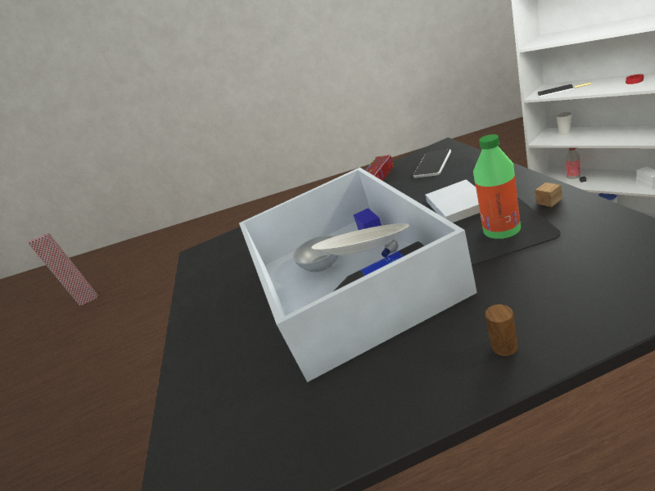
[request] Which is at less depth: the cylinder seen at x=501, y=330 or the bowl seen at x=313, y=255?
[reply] the cylinder
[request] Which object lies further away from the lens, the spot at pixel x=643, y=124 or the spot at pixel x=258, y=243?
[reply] the spot at pixel x=643, y=124
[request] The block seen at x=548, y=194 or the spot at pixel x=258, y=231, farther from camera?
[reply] the spot at pixel x=258, y=231
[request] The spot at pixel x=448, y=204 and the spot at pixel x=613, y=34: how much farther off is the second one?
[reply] around 67.3 centimetres
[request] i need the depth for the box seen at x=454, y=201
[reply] around 87.5 centimetres
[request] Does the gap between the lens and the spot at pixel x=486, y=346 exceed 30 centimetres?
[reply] yes
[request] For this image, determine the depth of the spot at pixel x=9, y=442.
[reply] around 219.2 centimetres
